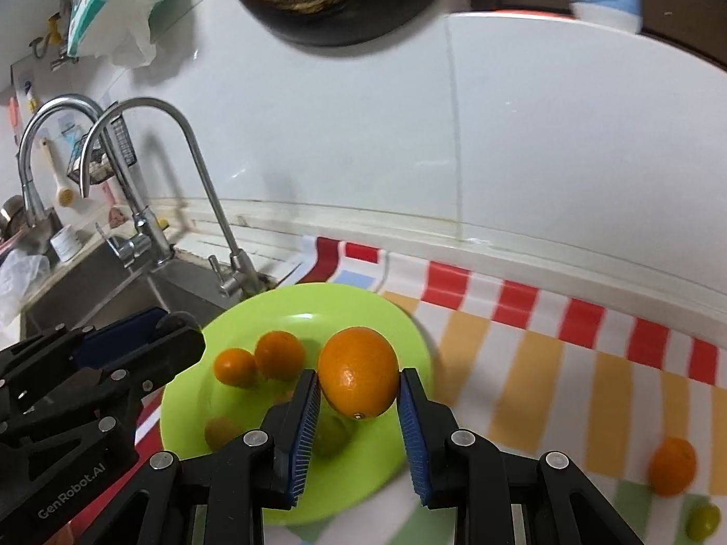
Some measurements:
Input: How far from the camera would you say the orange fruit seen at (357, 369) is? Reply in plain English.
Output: Measured from the camera, the orange fruit seen at (357, 369) is 0.109 metres away.
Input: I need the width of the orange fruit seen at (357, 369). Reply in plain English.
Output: A gripper closing on the orange fruit seen at (357, 369) needs an opening of about 0.029 metres.
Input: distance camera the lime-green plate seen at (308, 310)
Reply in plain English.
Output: Seen from the camera, the lime-green plate seen at (308, 310) lies at a depth of 0.297 metres.
